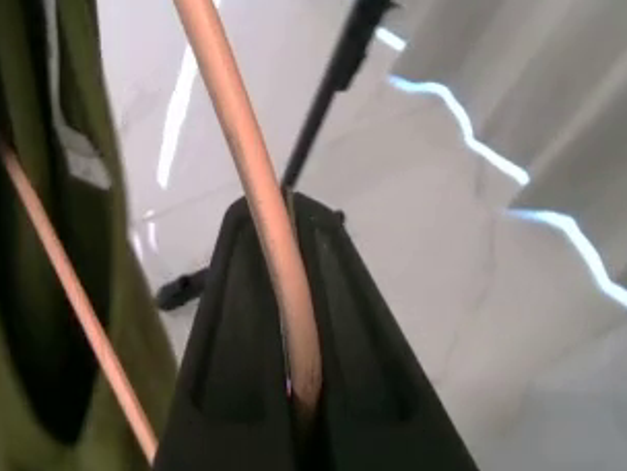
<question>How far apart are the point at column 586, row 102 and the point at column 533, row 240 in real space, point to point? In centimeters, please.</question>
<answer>30 centimeters.</answer>
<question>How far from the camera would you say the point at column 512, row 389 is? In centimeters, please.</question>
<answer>128 centimeters.</answer>
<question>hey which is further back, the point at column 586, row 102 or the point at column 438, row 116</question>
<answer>The point at column 438, row 116.</answer>
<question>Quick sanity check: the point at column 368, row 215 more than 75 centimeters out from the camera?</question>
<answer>Yes.</answer>
